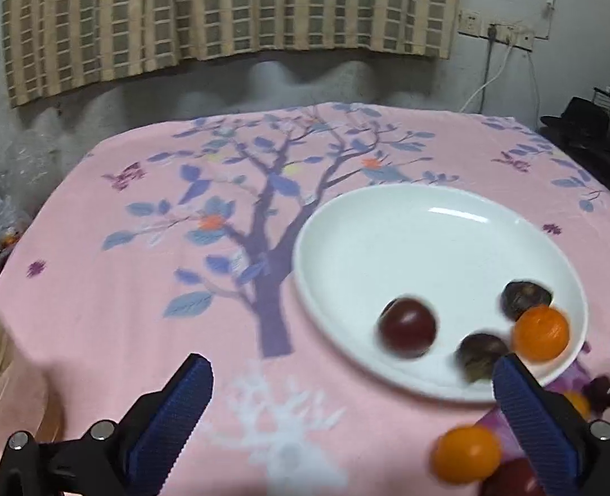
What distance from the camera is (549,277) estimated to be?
10.63 inches

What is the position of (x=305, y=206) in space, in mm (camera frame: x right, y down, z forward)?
(1, -46, 384)

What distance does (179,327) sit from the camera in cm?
25.7

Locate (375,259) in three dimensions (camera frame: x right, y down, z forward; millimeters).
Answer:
(63, 10, 308)

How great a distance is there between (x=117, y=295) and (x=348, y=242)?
0.722 ft

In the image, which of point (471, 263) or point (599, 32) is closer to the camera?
point (471, 263)

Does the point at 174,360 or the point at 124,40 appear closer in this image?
the point at 174,360

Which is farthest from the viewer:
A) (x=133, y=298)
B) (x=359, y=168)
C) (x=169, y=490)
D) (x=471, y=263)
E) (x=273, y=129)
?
(x=273, y=129)

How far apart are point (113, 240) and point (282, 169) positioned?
22.8 cm

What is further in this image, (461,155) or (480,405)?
(461,155)

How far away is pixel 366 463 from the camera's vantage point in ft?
0.574

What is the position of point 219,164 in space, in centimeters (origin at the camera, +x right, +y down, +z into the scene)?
(-11.9, -11.4, 45.7)

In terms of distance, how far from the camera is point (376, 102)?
1065 mm

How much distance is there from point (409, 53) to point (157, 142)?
2.486 ft

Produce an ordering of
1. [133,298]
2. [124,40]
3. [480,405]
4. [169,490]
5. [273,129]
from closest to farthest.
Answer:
[169,490] < [480,405] < [133,298] < [273,129] < [124,40]

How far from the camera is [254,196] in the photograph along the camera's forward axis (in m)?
0.396

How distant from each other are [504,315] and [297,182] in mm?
281

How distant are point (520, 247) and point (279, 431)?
0.948 ft

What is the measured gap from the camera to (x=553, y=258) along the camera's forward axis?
0.275 meters

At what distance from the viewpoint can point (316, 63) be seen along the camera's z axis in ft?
3.171

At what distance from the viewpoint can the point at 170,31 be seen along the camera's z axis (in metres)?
0.694

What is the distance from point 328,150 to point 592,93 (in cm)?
141.5

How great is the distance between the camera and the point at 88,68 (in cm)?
80.5
